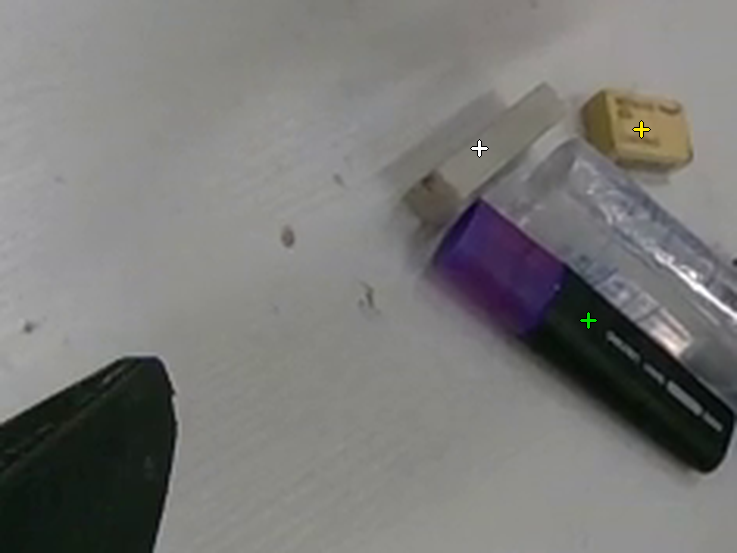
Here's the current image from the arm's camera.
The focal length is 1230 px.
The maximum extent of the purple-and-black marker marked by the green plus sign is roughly one hundred six millimetres.
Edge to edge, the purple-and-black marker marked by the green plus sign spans twenty-three millimetres.
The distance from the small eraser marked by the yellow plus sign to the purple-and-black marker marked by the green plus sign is seventy-five millimetres.
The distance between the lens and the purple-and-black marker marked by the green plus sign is three hundred forty-four millimetres.
